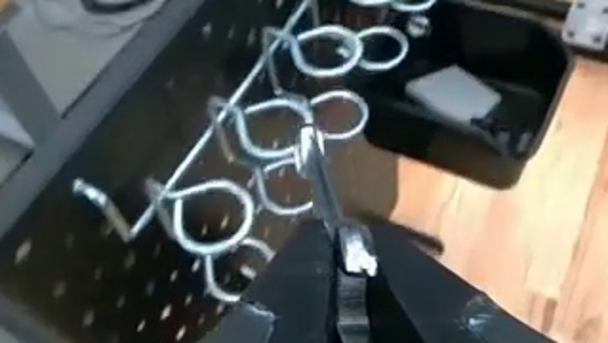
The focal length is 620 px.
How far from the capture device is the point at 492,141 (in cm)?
33.7

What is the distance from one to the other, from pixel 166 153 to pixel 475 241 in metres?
0.502

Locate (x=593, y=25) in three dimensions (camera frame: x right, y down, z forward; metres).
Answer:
(0.365, -0.184, 0.778)

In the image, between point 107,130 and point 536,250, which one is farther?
point 536,250

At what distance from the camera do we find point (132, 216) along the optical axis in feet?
0.626

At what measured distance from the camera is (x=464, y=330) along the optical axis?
0.223 feet

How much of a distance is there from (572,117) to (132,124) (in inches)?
25.91

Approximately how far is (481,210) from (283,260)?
60.5 cm

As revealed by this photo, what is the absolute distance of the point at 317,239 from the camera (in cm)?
9.8

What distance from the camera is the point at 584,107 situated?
73.3cm

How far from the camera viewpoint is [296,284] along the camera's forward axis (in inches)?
3.13

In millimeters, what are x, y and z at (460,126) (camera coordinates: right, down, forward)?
(85, -25, 339)

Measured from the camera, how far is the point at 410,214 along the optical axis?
0.667 m

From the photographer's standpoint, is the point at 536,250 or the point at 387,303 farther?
the point at 536,250

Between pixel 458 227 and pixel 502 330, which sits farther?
pixel 458 227

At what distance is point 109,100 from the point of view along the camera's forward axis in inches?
6.89

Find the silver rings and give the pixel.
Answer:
(311, 113)

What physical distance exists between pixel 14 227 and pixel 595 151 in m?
0.673
